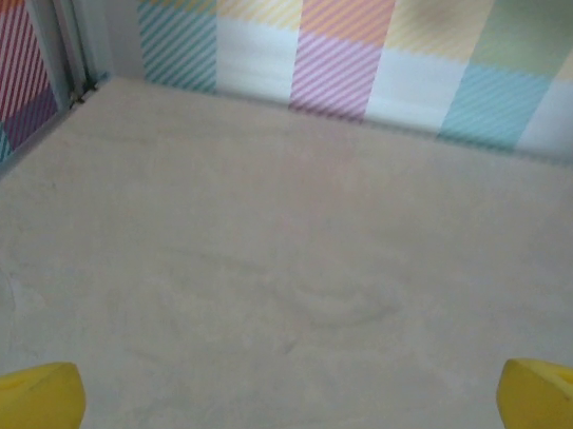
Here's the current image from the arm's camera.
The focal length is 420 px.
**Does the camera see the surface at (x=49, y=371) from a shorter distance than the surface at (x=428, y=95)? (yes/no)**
yes

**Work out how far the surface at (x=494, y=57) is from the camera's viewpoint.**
0.414 m

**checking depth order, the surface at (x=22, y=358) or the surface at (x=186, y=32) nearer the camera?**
the surface at (x=22, y=358)

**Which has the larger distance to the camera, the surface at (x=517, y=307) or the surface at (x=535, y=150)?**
the surface at (x=535, y=150)

